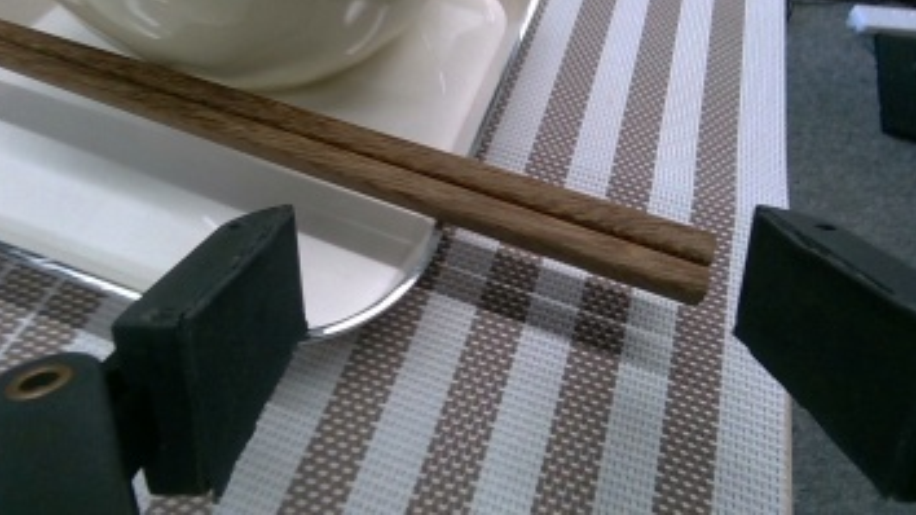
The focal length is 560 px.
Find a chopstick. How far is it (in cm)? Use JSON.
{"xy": [637, 249], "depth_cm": 11.0}
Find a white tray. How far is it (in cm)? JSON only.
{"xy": [84, 187], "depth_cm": 14.0}
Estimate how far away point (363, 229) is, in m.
0.139
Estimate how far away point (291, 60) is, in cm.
13.3
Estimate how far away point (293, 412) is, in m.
0.115
